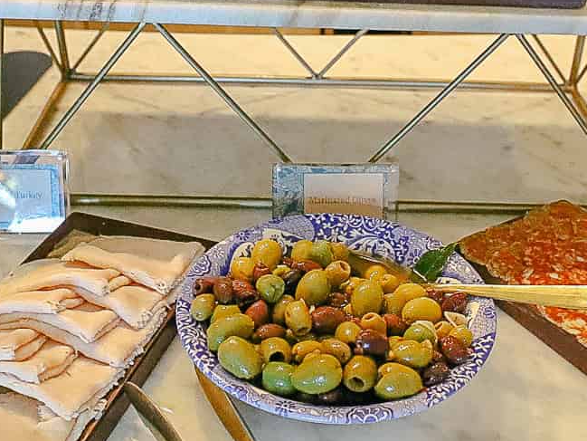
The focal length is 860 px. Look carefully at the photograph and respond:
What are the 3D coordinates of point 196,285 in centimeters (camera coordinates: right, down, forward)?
(-9, 6, 83)

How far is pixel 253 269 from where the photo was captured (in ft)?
2.75

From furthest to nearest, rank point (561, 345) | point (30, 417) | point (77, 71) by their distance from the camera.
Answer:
point (77, 71) > point (561, 345) > point (30, 417)

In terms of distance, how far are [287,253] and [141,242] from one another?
17 cm

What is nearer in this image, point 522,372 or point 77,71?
point 522,372

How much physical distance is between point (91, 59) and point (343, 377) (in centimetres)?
102

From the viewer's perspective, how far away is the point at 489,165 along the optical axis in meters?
1.26

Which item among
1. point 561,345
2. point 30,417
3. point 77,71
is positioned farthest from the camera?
point 77,71

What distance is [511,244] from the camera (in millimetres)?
995

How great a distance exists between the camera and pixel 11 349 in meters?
0.77

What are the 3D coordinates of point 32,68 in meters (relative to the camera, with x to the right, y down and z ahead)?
(-0.45, -0.26, 1.48)

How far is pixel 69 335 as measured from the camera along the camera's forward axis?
0.82 meters

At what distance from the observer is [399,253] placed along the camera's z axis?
2.98ft

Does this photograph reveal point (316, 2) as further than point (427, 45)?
No

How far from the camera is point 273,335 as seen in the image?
2.50 ft

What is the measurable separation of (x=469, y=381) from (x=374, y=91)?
2.50ft

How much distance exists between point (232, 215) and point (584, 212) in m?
0.45

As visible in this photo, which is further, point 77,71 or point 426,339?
point 77,71

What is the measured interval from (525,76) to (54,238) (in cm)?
90

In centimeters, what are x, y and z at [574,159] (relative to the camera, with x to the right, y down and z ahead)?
(42, -9, 128)

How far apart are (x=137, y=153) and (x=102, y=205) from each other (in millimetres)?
160

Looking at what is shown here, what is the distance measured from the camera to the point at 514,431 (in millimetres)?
814

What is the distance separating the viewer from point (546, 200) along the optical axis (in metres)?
1.18
